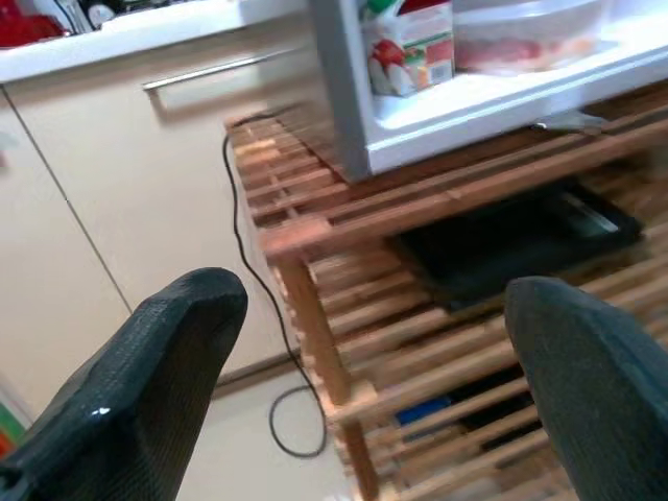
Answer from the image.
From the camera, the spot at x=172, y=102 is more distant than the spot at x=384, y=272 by 4.5 inches.
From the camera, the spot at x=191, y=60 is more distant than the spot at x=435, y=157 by 11.7 inches.
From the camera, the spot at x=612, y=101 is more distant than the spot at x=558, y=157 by 2.3 inches.
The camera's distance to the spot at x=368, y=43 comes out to 16.2 inches.
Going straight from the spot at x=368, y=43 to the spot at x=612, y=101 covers 9.0 inches.
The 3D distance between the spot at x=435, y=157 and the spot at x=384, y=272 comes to 9.0 inches.
